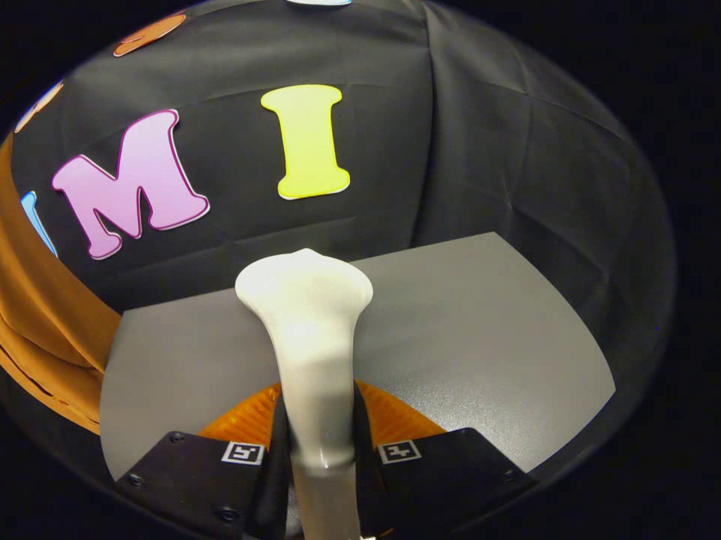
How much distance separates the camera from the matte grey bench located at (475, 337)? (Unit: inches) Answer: Depth: 6.7 inches.
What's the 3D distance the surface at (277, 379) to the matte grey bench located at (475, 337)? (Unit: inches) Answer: Roughly 6.0 inches.
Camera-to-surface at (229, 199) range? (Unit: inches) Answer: Looks like 18.4 inches.
